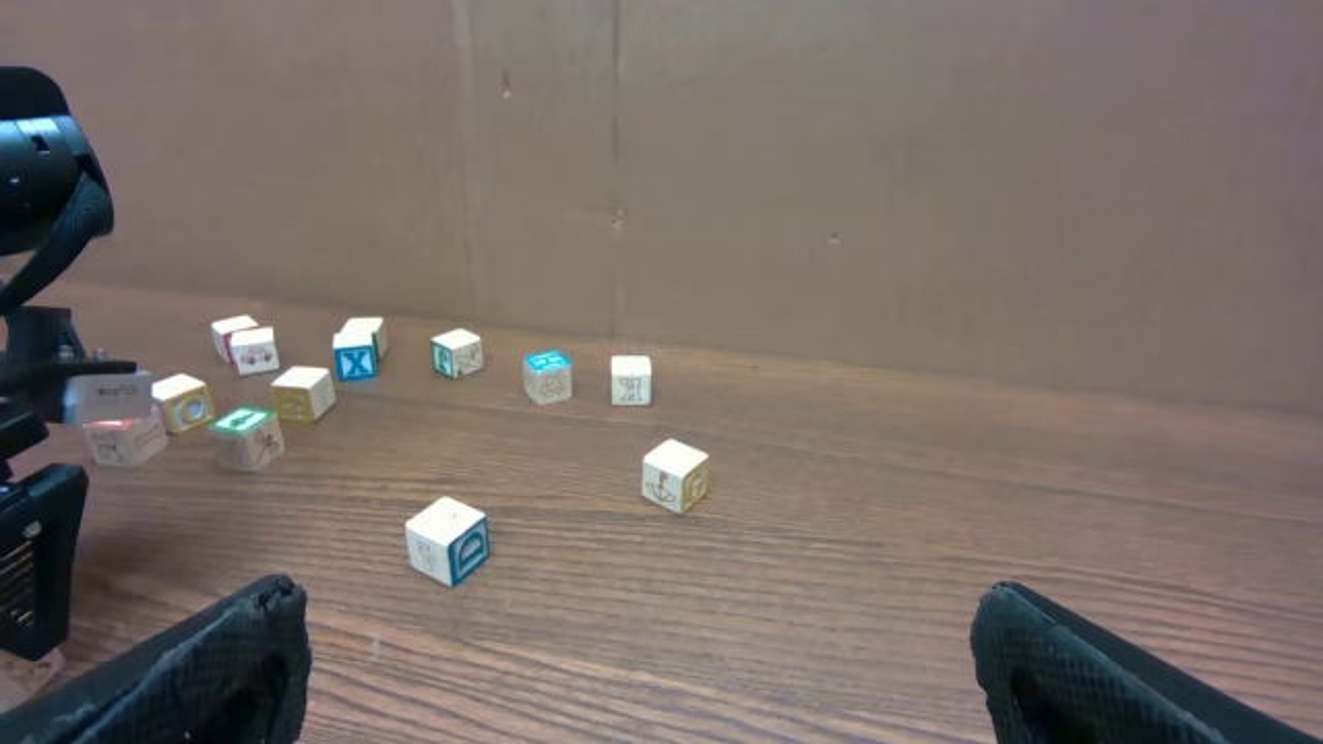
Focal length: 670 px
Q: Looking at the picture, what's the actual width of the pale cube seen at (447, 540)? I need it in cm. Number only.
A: 4.4
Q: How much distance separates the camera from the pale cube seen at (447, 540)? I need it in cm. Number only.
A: 33.8
